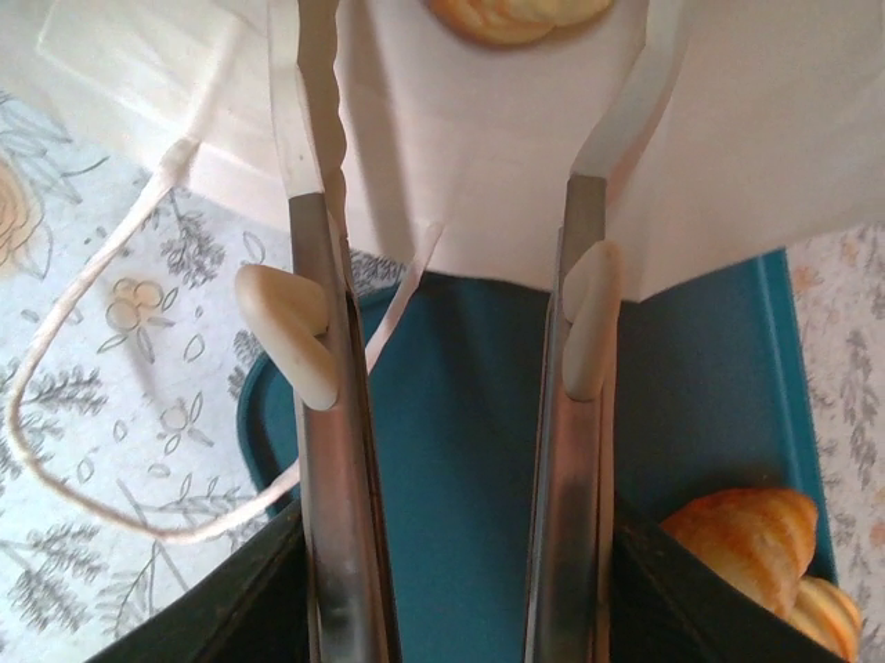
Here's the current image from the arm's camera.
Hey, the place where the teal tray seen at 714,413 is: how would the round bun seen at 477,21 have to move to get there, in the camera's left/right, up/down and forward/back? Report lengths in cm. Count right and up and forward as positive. [+12.7, -15.1, +8.7]
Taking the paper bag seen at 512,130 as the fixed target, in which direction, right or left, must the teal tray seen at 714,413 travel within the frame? left
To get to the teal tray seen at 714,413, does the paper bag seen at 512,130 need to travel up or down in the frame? down
